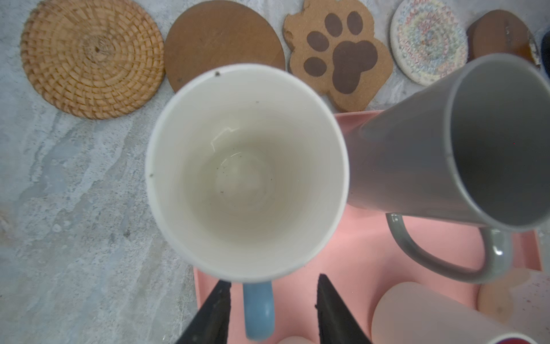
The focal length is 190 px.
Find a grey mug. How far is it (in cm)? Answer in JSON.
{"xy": [449, 158], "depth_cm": 8.4}
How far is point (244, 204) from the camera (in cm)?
17.8
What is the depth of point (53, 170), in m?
0.157
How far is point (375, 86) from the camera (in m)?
0.210
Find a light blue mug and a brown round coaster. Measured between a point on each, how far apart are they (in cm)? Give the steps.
Light blue mug: pixel (247, 168), depth ≈ 18.0 cm
Brown round coaster: pixel (218, 35), depth ≈ 17.7 cm
Difference in the image plane ≈ 11.8 cm
Depth difference = 18.0 − 17.7 = 0.3 cm
Distance = √(difference in the image plane² + depth difference²) = √(11.8² + 0.3²) = 11.8 cm
